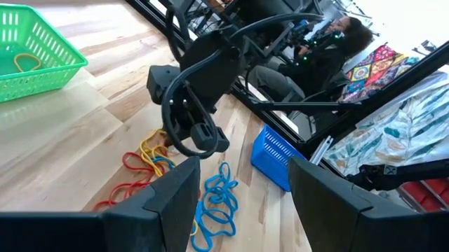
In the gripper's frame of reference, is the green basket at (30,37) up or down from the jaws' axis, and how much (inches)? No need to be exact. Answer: 3 in up
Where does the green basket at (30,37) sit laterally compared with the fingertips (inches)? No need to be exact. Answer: 11 in to the left
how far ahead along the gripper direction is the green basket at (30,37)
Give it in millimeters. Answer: 251 mm
